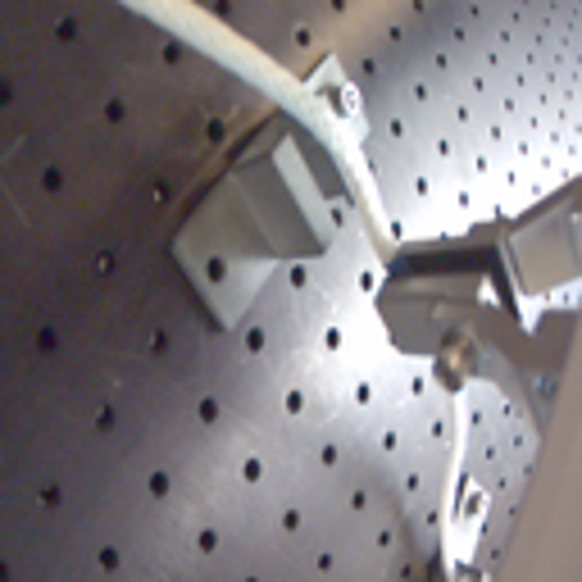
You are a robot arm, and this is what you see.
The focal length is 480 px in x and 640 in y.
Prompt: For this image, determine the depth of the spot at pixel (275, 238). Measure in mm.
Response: 153 mm

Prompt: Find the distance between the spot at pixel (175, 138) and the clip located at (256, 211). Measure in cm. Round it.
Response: 3 cm

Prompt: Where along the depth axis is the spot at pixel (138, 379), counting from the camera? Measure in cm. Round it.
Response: 14 cm

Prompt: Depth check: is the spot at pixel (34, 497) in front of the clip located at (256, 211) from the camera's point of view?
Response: Yes

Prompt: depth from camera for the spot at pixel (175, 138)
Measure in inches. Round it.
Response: 6 in

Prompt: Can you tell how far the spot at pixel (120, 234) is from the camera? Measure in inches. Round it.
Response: 5 in

